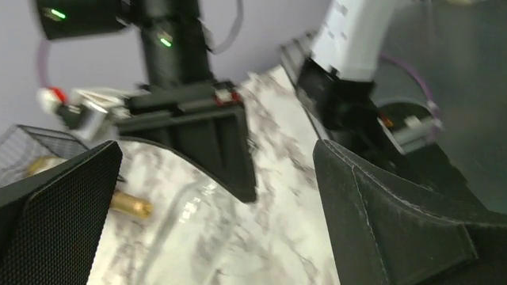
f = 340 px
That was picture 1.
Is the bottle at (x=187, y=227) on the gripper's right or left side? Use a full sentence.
From the hand's current position, the bottle at (x=187, y=227) is to the left.
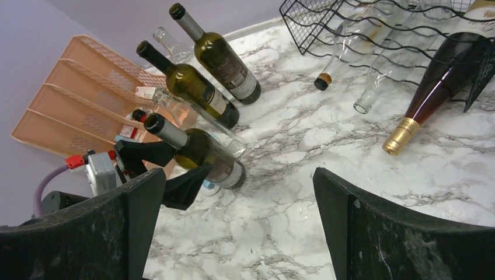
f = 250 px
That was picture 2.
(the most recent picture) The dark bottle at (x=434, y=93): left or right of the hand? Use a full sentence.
The dark bottle at (x=434, y=93) is positioned to the gripper's right.
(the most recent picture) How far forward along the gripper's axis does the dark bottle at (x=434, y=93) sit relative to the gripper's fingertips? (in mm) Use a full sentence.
Projected onto the approach axis, the distance from the fingertips to the dark bottle at (x=434, y=93) comes to 239mm.
